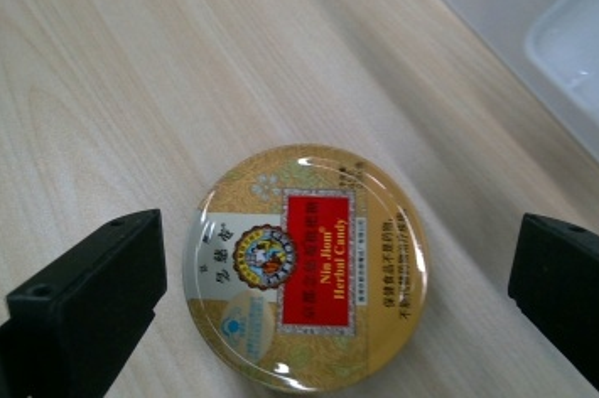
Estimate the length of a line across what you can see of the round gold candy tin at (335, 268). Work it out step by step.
Actual size ≈ 6.8 cm
Edges: (183, 268), (426, 268)
Size in the image = 426 - 183 = 243 px
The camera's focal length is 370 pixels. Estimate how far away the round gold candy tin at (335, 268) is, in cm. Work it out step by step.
Depth = focal length * actual size / size in the image = 370 * 6.8 / 243 = 10.4 cm
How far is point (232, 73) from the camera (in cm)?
14.7
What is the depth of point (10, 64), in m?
0.150
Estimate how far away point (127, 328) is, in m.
0.071
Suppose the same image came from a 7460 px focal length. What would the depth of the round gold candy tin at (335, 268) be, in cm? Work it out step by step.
Depth = focal length * actual size / size in the image = 7460 * 6.8 / 243 = 208.8 cm
